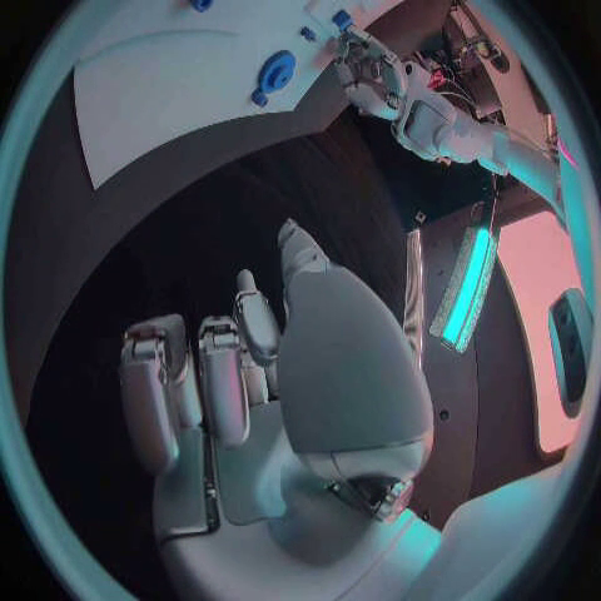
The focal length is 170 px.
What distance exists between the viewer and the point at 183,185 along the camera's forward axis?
0.23 meters

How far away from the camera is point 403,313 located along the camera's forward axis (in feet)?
6.37

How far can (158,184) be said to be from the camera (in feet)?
0.57

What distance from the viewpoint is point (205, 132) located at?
17.8 centimetres

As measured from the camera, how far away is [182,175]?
0.21m
